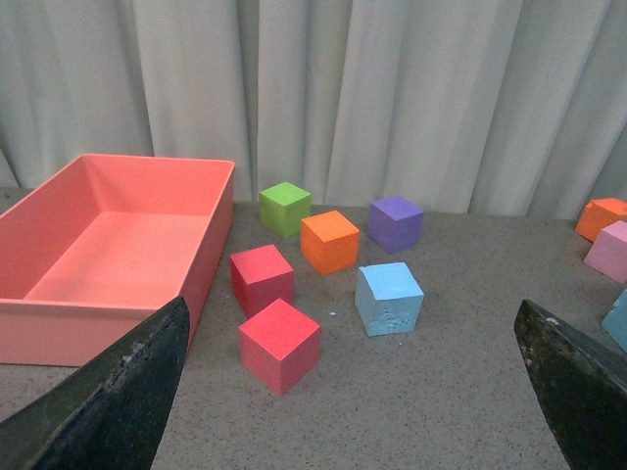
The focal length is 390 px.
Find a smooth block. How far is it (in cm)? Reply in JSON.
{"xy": [279, 340], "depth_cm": 37.5}
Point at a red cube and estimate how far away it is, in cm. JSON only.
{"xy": [262, 274], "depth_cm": 45.5}
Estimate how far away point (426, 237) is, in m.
0.652
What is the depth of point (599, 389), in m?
0.073
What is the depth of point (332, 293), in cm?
52.3
